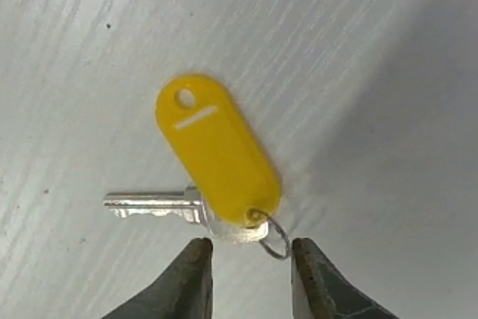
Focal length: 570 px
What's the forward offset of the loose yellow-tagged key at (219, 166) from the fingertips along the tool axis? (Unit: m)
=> Something like 0.025 metres.
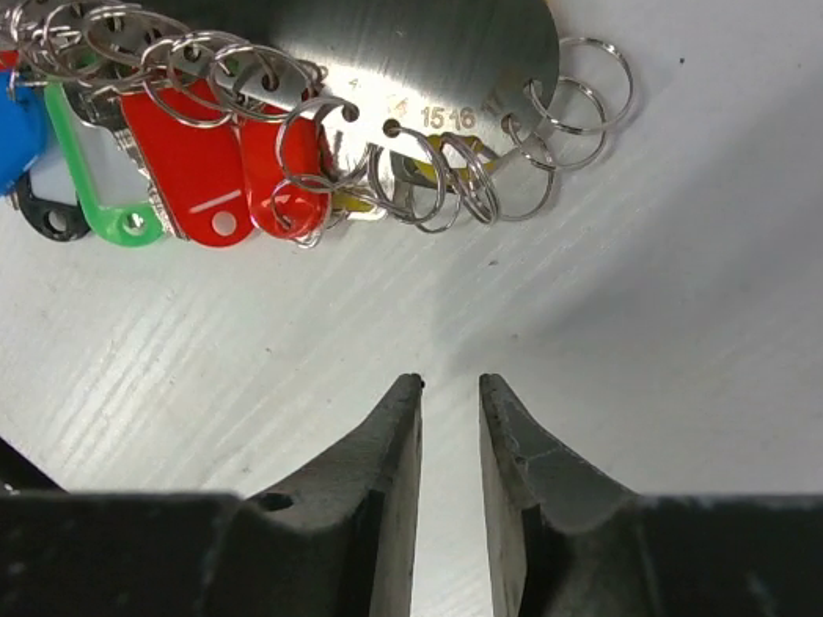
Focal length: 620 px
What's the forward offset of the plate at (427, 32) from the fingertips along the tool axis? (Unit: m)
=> Something like 0.052 metres.
